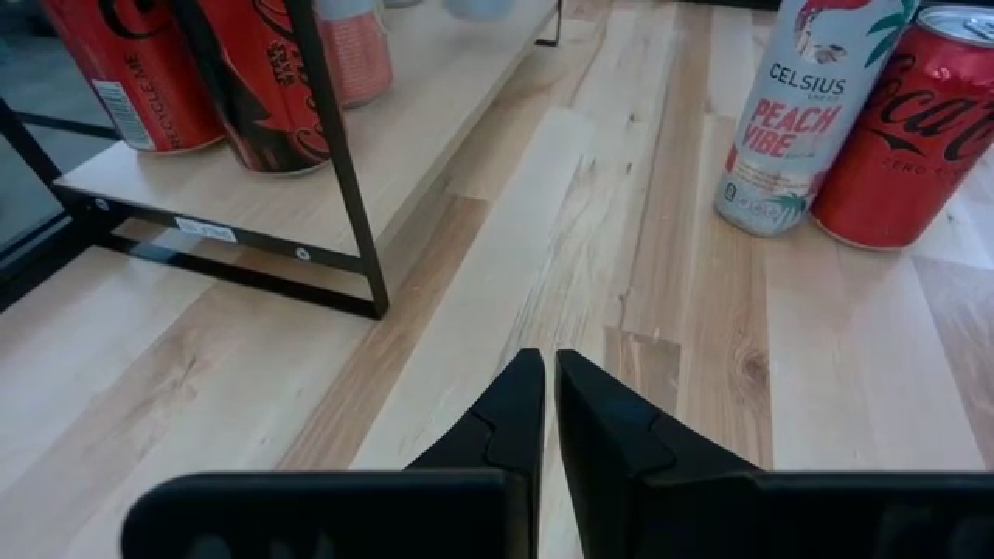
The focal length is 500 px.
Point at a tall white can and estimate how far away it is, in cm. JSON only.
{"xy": [833, 38], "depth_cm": 23.0}
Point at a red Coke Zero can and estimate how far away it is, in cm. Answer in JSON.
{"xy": [239, 30], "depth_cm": 22.6}
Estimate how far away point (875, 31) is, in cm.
22.5
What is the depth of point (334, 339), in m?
0.261
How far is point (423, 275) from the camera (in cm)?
29.4
